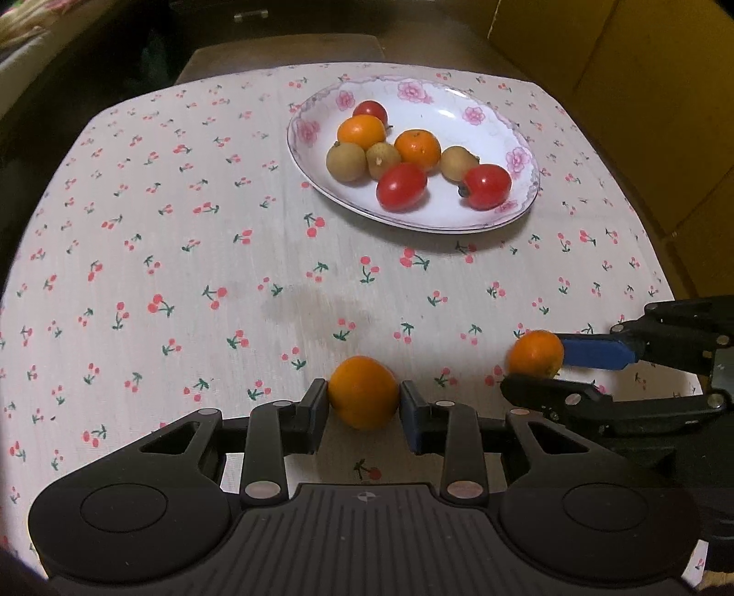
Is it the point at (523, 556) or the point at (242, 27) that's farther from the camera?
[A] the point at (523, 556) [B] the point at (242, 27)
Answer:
[B]
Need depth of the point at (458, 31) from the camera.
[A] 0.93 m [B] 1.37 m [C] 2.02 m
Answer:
[A]
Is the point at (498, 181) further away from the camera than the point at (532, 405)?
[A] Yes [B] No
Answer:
[A]
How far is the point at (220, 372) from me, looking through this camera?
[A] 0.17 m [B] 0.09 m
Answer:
[A]
